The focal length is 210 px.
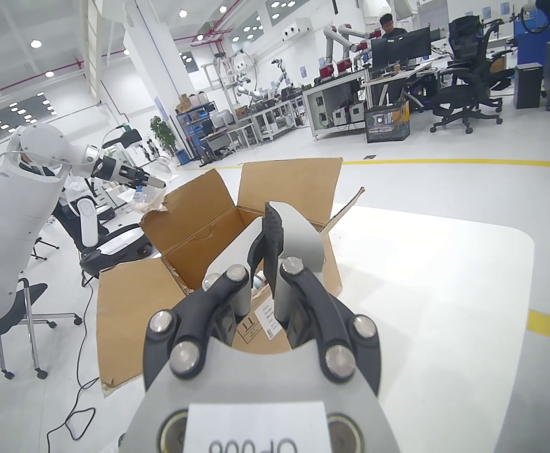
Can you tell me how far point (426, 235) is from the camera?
453mm

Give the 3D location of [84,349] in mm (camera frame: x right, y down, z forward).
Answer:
(-1260, 895, 1368)

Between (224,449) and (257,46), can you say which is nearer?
(224,449)

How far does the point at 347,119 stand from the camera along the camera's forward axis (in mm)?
3341

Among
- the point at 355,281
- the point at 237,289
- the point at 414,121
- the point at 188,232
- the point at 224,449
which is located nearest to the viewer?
the point at 224,449

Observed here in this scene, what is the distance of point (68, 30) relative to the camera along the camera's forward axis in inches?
186.91

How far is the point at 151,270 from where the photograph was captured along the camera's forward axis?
0.407 meters

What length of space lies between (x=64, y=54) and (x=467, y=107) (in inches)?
370.75

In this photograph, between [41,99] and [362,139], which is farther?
[41,99]

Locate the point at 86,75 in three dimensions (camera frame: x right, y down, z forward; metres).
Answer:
(-5.296, -4.316, 5.699)

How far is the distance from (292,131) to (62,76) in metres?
6.770

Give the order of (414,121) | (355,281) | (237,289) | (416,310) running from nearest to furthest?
(237,289), (416,310), (355,281), (414,121)

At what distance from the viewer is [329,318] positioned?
0.069 m

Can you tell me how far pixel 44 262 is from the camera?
125.90 inches

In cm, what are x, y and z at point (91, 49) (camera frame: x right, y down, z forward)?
(-479.1, -473.6, 522.4)

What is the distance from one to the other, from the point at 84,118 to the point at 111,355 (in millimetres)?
8255

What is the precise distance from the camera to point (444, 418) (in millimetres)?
218

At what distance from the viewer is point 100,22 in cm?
452.0

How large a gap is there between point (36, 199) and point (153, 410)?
554 millimetres

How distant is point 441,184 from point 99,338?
82.96 inches

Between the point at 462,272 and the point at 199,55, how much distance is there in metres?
8.150

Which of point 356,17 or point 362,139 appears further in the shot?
point 356,17

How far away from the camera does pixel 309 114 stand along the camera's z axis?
374.1 centimetres
